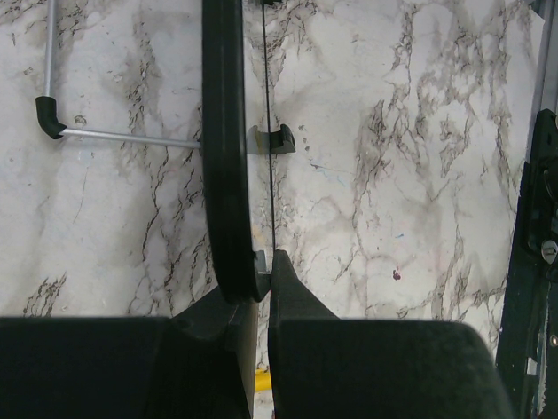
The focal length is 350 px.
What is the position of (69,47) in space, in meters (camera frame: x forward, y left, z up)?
(0.236, 0.142, 0.110)

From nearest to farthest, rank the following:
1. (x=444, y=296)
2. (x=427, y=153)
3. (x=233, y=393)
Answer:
(x=233, y=393), (x=444, y=296), (x=427, y=153)

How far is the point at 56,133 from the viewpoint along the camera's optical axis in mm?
218

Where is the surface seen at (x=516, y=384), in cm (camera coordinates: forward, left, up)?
(33.8, -23.7, -17.5)

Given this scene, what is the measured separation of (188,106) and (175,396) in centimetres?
24.8

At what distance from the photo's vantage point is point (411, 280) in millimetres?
312

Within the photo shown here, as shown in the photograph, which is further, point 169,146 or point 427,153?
point 427,153

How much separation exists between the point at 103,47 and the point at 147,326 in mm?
269

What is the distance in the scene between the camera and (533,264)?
1.253ft

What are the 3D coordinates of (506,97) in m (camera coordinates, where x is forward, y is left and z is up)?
(0.424, -0.281, 0.139)

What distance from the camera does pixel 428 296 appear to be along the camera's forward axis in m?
0.317

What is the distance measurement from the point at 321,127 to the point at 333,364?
291 mm

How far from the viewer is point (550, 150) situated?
42.8cm

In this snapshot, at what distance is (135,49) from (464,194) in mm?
334

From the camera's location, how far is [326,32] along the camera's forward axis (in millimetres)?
331

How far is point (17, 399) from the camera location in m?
0.029

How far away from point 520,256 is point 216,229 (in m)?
0.421

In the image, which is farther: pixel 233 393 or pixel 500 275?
pixel 500 275

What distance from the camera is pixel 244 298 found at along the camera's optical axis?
77 mm

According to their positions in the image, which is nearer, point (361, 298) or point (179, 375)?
point (179, 375)

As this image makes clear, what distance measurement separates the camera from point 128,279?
0.224m

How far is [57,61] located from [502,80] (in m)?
0.474

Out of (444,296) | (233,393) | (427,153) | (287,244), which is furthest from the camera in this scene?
(427,153)
